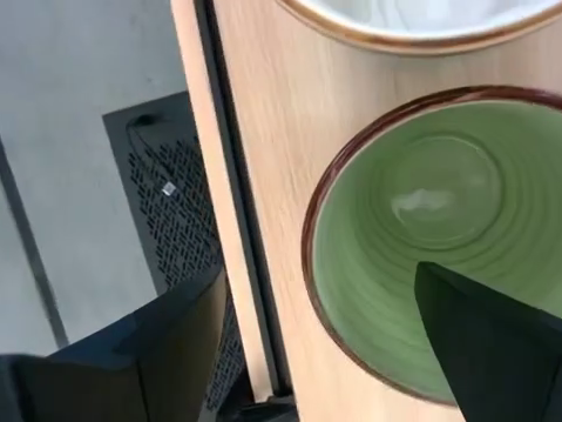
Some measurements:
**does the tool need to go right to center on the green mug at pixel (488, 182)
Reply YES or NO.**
YES

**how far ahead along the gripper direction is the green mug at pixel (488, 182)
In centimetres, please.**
Something like 8.6 centimetres.

